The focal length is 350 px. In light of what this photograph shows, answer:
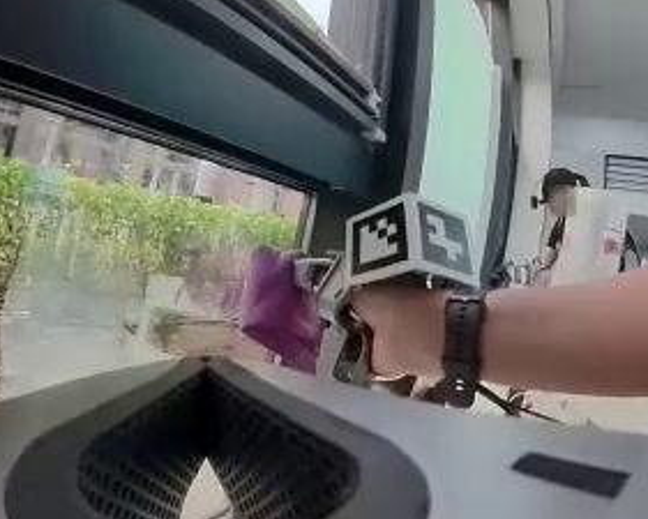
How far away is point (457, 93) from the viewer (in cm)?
114.1

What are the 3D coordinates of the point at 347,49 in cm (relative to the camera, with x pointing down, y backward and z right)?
(-28.4, -43.8, 4.6)

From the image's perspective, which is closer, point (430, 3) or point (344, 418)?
point (344, 418)

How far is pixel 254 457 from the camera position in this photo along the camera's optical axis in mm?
90

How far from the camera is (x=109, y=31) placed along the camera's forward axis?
5.58 inches

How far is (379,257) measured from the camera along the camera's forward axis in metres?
0.266

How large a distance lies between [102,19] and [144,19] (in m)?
0.028

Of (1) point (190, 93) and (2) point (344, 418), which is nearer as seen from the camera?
(2) point (344, 418)

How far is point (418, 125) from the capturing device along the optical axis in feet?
1.469

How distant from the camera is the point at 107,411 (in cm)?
6.9

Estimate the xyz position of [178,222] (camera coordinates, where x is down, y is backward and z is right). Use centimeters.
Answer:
(-3.5, -33.2, -14.6)

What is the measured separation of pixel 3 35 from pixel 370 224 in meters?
0.274

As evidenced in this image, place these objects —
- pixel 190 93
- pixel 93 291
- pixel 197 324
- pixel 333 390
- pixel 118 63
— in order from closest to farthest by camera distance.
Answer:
pixel 333 390 → pixel 118 63 → pixel 190 93 → pixel 93 291 → pixel 197 324

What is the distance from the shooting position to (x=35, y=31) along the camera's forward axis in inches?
4.26

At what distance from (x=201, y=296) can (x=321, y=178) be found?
7.54 inches

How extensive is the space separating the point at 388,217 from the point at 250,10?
0.607 feet

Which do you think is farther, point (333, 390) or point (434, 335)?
point (434, 335)

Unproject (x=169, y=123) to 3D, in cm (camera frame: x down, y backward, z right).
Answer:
(-9.3, -20.9, -10.3)

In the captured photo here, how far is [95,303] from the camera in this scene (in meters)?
0.282

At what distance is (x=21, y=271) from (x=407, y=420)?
0.293m

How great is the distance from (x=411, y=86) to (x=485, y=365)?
337mm

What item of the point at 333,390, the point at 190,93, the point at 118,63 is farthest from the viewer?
the point at 190,93

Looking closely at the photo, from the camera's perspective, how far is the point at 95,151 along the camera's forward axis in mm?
233
